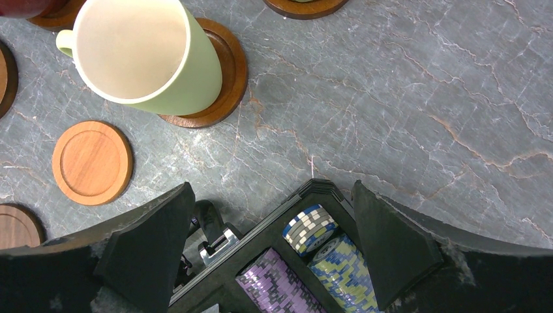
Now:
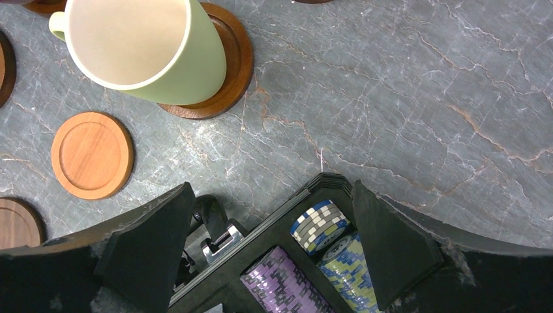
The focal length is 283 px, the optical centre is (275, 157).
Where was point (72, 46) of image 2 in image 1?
[79, 62]
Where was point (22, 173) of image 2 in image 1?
[23, 180]
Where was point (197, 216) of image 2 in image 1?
[194, 220]
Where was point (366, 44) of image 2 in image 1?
[353, 57]
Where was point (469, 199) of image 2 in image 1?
[450, 203]
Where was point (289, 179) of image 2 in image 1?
[281, 185]
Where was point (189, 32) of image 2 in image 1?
[188, 51]
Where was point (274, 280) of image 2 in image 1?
[268, 280]
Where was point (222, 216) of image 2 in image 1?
[218, 221]
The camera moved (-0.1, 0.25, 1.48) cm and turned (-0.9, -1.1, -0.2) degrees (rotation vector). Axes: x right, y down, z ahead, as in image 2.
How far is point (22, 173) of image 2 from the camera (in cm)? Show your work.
Match in image 1: (23, 180)
Lens distortion: small
Corrected for the turn = (23, 180) rotated by (0.9, 1.1, 0.2) degrees = (33, 174)
Parallax in x = 33 - 22 = 11 px
Pixels from centre = 33 - 275 = -242 px
Depth = (focal length * move right - pixels from centre * move ahead) / parallax = (283 * (-0.1) - (-242) * 1.48) / 11 = (-28.3 - (-358.16)) / 11 = 329.86 / 11 = 30.0 cm
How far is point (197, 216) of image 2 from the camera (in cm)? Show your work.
Match in image 1: (194, 220)
Lens distortion: small
Corrected for the turn = (194, 220) rotated by (0.9, 1.1, 0.2) degrees = (200, 215)
Parallax in x = 200 - 197 = 3 px, too small to triangulate
Estimated depth ≈ 25.2 cm
